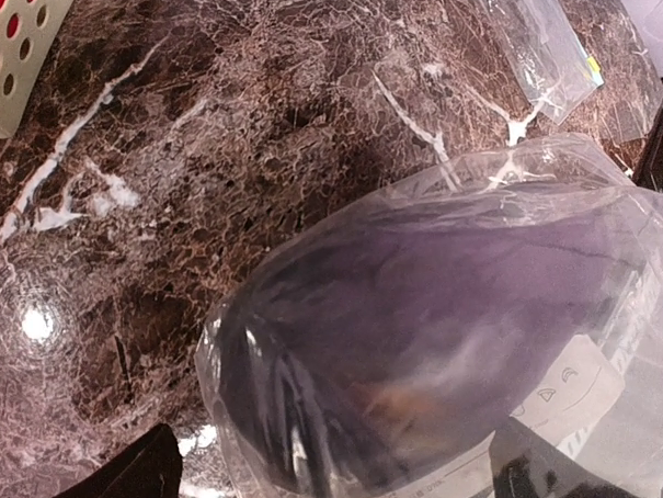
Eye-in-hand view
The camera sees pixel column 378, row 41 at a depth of 17 centimeters.
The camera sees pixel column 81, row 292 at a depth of 12 centimeters.
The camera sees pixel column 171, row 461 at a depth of 9 centimeters.
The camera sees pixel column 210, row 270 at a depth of 14 centimeters.
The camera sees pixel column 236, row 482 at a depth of 13 centimeters.
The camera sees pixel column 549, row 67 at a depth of 22 centimeters.
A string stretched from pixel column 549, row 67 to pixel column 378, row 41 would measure 15 centimeters.
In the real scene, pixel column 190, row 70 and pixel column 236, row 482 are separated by 17 centimeters, point to point.
